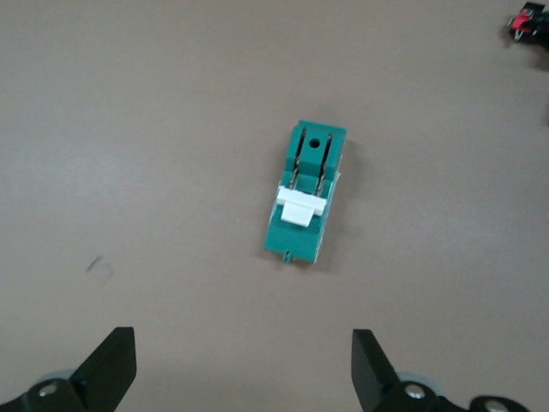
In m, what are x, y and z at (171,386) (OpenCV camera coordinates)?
(-0.089, 0.156, 0.312)

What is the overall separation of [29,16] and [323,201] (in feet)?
1.36

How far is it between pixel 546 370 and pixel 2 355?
1.533 feet

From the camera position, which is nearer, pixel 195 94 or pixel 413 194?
pixel 413 194

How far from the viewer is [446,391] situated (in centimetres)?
28.8

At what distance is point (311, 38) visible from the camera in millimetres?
377

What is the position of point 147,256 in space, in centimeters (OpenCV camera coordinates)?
(-11.8, 4.7, 34.2)

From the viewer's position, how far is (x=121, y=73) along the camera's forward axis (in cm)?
39.3

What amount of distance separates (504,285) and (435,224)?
72mm

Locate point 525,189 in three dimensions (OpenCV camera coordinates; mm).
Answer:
(215, -14, 318)

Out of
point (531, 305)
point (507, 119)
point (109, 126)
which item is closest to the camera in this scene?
point (531, 305)

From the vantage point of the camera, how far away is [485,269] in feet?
1.00

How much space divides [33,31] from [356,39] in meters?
0.37

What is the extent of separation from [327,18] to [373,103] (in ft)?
0.35

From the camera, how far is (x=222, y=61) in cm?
38.2

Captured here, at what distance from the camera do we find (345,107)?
355 mm

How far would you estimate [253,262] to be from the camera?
329 mm

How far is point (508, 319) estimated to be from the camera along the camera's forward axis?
11.63 inches

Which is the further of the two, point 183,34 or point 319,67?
point 183,34

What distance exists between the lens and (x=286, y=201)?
0.954 feet

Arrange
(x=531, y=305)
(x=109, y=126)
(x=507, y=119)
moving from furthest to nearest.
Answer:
(x=109, y=126)
(x=507, y=119)
(x=531, y=305)

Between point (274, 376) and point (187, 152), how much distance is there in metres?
0.22

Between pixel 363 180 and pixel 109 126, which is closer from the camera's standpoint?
pixel 363 180
